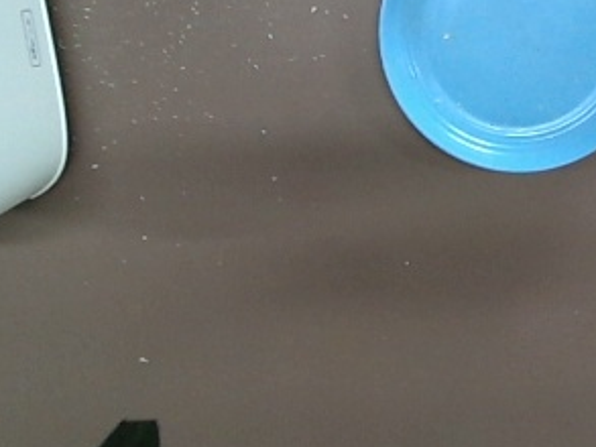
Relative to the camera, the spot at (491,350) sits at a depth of 62.3 centimetres.
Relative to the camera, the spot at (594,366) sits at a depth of 61.6 centimetres.
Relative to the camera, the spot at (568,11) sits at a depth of 52.1 centimetres.
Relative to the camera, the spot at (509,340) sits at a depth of 61.8 centimetres.
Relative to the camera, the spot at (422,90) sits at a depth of 55.2 centimetres.
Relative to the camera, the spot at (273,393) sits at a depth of 66.0 centimetres.
